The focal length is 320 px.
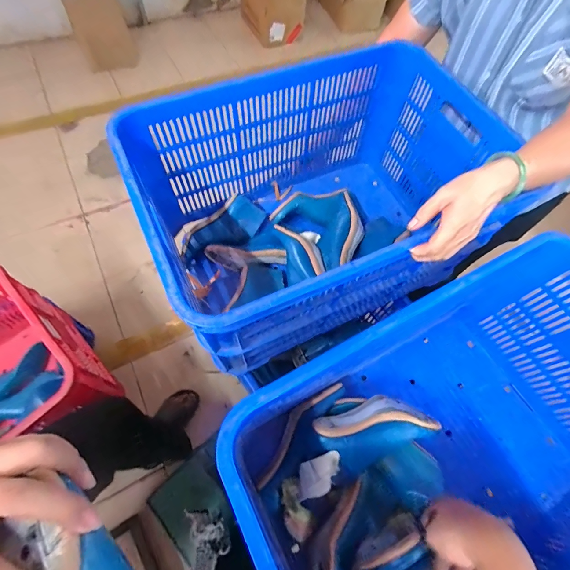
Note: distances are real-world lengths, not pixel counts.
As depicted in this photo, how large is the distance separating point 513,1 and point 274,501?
0.883 metres

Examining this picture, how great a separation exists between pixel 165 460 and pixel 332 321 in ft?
2.996

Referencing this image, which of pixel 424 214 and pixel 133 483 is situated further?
pixel 133 483

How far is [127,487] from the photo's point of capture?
107.4 centimetres

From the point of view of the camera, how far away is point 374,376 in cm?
66.4

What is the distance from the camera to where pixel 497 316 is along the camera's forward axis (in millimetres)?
661

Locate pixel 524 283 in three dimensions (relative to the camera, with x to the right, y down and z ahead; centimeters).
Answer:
(43.9, -0.2, 58.4)

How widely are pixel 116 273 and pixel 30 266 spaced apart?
0.480 metres

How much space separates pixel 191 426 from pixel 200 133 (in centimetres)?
100.0

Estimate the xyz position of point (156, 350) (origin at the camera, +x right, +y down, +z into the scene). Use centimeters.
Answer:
(-54.7, 27.7, 135.0)

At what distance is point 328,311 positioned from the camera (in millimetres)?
533

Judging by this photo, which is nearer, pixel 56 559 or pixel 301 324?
pixel 56 559

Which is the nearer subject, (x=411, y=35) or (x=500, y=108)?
(x=500, y=108)

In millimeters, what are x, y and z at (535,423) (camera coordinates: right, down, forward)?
(508, 281, 645)

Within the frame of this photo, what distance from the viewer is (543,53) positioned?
47.7cm

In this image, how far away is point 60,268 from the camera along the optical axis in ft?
5.317

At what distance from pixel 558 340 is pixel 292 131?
66.4cm

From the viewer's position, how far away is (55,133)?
6.236 ft

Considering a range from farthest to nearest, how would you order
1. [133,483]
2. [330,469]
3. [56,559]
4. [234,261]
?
[133,483] → [234,261] → [330,469] → [56,559]

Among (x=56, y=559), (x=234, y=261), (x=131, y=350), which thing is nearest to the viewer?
(x=56, y=559)

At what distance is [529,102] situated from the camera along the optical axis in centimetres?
52.6

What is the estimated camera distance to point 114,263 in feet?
5.157

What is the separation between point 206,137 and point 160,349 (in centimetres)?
96.8
